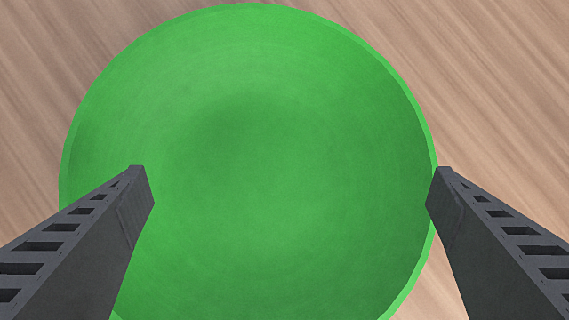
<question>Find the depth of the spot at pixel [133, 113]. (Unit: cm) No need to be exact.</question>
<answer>That's 16 cm.</answer>
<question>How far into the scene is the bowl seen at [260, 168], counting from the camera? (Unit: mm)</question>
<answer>Its depth is about 173 mm.</answer>
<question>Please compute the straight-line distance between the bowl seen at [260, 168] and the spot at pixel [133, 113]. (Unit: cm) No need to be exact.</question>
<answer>Close to 6 cm.</answer>
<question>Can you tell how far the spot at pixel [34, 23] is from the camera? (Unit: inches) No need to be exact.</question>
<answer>About 7 in from the camera.</answer>
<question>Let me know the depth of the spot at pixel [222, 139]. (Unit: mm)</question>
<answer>174 mm.</answer>
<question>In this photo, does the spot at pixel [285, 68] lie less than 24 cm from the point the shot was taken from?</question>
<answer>yes</answer>
